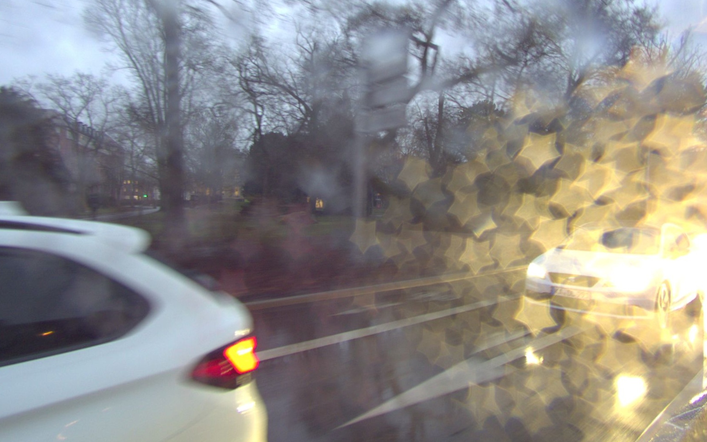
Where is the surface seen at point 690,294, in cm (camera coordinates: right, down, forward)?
(523, 109, 690)

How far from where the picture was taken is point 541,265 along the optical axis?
6.73m

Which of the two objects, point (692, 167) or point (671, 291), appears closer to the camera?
point (671, 291)

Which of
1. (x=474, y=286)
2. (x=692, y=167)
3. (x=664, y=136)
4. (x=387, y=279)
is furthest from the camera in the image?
(x=692, y=167)

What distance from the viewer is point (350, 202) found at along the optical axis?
2103 inches

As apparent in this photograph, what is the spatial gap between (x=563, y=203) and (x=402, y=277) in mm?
14751

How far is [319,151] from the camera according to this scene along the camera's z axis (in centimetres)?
3178

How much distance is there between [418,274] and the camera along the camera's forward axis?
9867 millimetres

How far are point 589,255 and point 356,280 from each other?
13.5 feet

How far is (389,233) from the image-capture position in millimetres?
13857

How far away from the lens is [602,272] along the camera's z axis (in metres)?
5.97

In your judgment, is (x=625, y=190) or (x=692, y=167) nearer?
(x=625, y=190)

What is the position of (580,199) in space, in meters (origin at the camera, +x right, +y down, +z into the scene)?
(11.05, -0.99, 21.31)

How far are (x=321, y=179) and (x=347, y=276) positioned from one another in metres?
33.1

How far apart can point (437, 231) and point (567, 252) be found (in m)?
6.02

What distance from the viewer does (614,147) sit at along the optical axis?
2475 cm

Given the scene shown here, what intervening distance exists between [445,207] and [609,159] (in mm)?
16627

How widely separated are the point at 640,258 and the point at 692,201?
3683 cm

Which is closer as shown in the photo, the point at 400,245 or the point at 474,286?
the point at 474,286

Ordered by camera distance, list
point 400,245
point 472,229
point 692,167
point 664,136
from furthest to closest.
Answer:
point 692,167 → point 664,136 → point 472,229 → point 400,245

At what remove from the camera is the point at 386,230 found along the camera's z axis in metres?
14.1

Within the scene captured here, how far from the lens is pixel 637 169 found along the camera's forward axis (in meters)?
29.3

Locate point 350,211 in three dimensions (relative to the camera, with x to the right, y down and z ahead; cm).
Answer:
(-41, -118, 5295)
